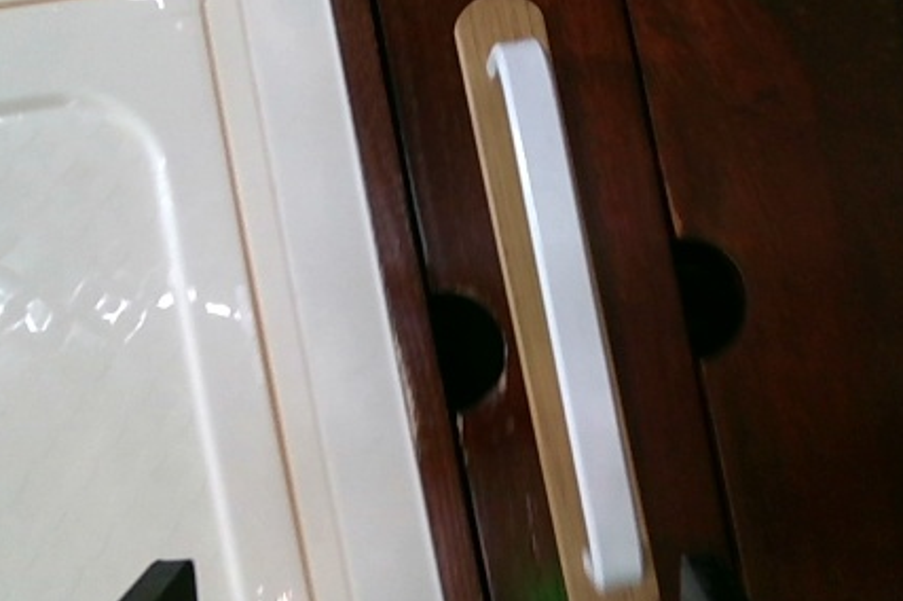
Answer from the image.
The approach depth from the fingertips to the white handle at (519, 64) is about 8.7 cm.
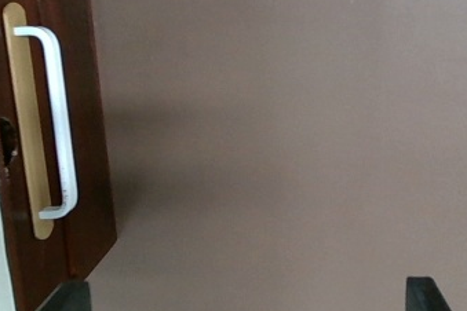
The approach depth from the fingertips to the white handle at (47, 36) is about 30.0 cm.
